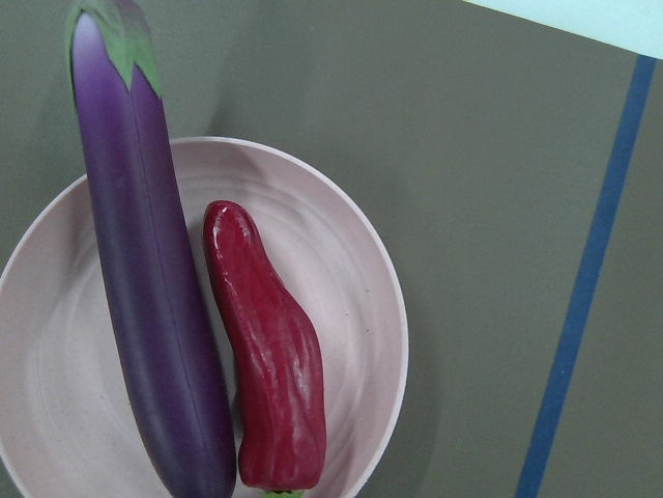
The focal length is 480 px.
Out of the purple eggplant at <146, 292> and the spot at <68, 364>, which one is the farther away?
the spot at <68, 364>
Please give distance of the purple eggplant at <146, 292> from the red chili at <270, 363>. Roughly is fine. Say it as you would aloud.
six centimetres
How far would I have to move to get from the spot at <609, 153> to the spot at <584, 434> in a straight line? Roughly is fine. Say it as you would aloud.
fifteen centimetres
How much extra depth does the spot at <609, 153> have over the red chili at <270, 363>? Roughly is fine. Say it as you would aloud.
five centimetres
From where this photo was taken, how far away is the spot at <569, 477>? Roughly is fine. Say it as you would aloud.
twenty-three centimetres
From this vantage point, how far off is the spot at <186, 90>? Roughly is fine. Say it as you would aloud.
twenty-eight centimetres
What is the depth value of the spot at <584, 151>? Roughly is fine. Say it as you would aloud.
twenty-six centimetres
